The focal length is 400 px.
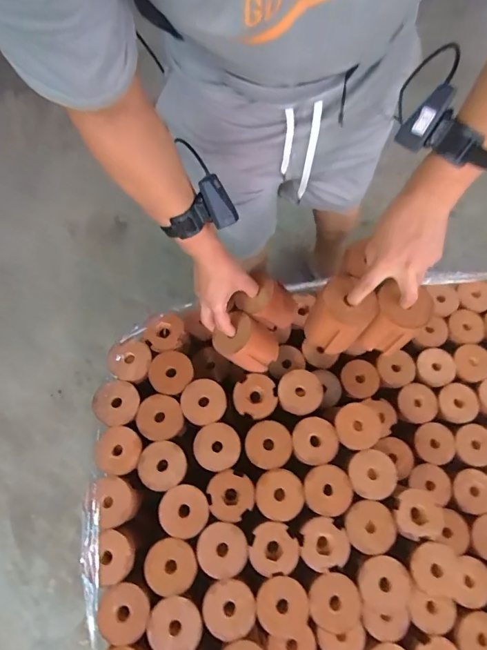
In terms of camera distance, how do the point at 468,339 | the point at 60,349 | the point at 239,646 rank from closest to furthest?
the point at 239,646 → the point at 468,339 → the point at 60,349

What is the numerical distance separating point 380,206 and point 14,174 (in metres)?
1.232

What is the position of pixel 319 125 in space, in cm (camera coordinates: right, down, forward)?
(11.5, -30.1, 60.7)

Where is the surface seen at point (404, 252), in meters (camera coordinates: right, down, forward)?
(0.196, -0.089, 0.489)

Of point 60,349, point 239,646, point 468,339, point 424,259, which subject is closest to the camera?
point 424,259

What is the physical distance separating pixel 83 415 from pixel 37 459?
0.515ft

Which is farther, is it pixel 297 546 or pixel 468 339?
pixel 468 339

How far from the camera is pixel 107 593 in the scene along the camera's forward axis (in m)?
0.589

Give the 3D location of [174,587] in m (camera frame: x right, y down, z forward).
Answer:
(-0.103, 0.391, 0.598)

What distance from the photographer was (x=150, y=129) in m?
0.445

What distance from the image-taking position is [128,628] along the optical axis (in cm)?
57.8

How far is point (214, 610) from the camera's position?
59.0cm

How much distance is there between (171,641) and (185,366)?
15.93 inches

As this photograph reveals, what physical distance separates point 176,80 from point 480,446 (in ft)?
2.704

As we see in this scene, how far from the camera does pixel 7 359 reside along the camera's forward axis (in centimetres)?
114.5

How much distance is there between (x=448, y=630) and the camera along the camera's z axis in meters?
0.662

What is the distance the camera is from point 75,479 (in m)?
1.107

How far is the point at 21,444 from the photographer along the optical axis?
1066 millimetres

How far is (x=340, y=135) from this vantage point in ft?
2.197

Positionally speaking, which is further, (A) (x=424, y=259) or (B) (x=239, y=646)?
(B) (x=239, y=646)

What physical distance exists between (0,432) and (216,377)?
678 mm

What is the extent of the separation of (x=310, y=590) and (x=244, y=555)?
0.110 meters

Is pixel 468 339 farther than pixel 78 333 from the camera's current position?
No
